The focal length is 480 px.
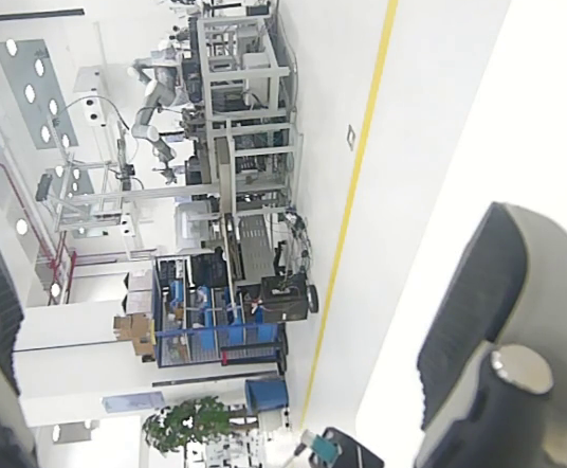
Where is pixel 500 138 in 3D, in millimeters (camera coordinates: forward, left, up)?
(388, -166, 77)

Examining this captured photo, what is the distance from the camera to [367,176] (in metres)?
2.719

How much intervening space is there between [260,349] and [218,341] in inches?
23.54

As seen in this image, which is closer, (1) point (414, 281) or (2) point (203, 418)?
(1) point (414, 281)

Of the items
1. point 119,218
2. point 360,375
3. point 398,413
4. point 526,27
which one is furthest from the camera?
point 119,218

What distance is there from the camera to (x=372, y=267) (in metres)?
2.845

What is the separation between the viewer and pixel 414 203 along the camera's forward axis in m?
2.202

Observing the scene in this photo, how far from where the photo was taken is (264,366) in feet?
21.392

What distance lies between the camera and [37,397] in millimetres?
5783

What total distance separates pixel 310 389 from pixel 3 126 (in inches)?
249.03

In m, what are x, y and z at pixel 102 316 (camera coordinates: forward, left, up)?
(6.521, 2.622, -1.149)

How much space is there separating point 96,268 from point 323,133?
5737mm

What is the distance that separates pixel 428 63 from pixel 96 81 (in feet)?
20.921

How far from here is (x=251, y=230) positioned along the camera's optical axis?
5.091 meters

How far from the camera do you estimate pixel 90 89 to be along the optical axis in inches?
275.39

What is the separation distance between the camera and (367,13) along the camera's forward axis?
2415mm

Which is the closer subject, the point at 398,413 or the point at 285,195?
the point at 398,413

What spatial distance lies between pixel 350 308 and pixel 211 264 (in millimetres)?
2739

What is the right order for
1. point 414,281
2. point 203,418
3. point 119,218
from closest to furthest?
point 414,281
point 119,218
point 203,418

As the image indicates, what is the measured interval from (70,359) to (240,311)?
8.088ft

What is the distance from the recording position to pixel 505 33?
0.371m

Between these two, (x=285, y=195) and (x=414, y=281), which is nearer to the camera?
(x=414, y=281)

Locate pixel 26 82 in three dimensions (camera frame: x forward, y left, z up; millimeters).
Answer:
(7026, 4205, 2486)
